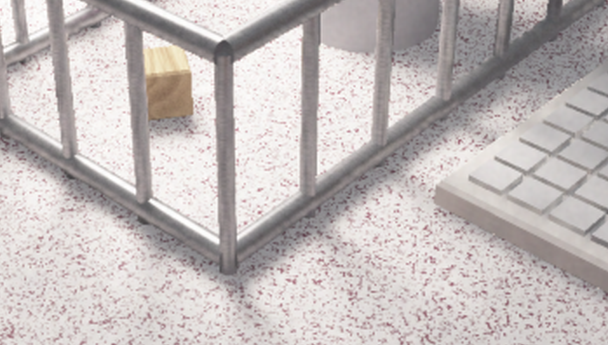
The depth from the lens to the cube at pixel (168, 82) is 56 centimeters.
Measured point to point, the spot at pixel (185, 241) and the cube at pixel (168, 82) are 10 centimeters apart.
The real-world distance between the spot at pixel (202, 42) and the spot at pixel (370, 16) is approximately 20 centimeters.
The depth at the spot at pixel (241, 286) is 48 centimeters.
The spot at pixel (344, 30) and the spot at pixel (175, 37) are 20 centimeters apart.
